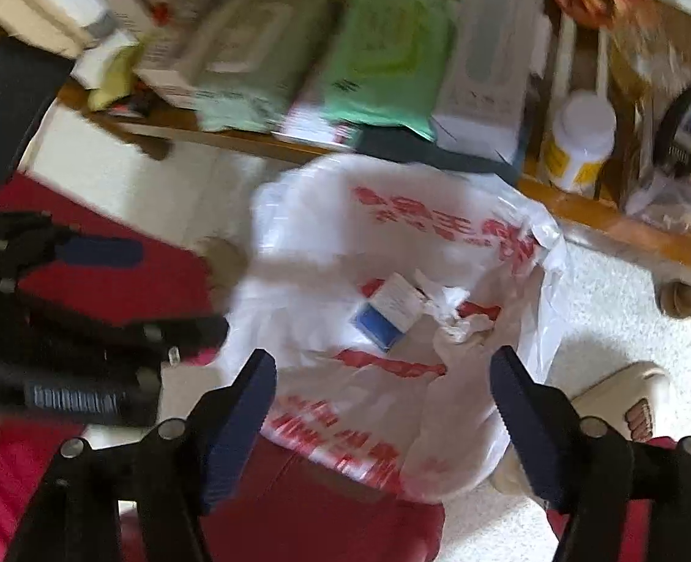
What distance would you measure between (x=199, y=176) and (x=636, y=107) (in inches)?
26.23

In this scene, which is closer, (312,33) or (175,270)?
(312,33)

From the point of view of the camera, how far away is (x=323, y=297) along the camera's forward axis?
0.410 m

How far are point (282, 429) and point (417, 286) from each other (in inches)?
9.55

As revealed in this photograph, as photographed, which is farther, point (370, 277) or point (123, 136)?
point (123, 136)

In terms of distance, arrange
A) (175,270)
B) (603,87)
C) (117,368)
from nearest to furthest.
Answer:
(117,368) → (603,87) → (175,270)

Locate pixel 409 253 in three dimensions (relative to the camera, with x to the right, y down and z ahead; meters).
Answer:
(0.072, -0.031, 0.420)

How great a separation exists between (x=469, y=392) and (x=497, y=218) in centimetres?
15.2

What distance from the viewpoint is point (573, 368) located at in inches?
15.84

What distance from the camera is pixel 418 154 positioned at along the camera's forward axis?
30.5cm

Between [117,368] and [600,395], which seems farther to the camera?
[600,395]

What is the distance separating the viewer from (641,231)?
0.249 m

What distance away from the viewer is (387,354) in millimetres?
444

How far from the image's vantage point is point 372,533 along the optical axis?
0.315 m

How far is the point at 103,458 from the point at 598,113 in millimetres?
303

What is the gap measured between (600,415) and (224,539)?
389 mm

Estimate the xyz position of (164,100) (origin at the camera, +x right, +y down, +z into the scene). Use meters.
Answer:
(-0.269, -0.253, 0.453)

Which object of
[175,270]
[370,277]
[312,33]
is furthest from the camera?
[370,277]

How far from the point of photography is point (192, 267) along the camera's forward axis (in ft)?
1.411

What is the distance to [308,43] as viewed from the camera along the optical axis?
1.111ft

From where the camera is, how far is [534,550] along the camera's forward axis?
0.375 m

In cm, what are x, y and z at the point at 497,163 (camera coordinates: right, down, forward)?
(12.4, -9.6, 27.9)

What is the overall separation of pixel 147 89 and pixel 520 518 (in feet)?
2.568
